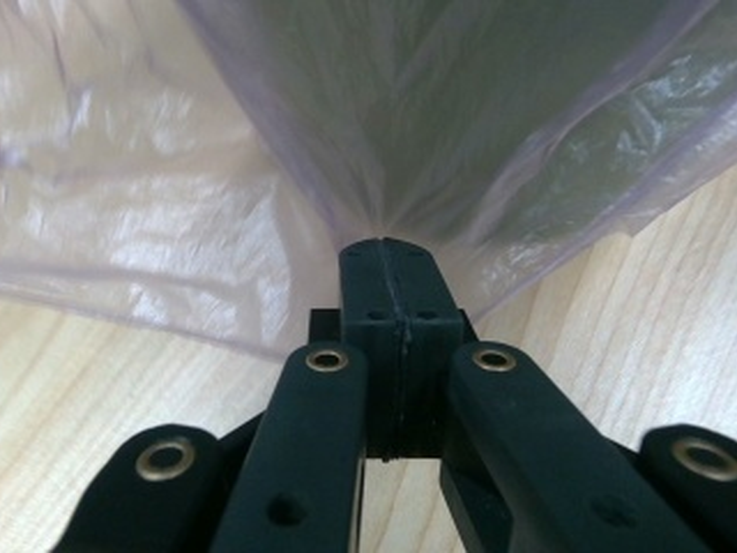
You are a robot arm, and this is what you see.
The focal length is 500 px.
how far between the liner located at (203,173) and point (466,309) 4.0 in.
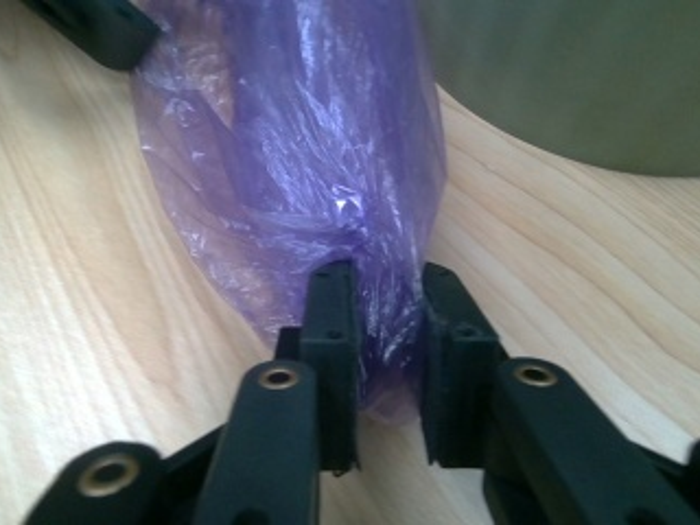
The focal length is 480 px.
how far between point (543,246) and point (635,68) 2.1 in.
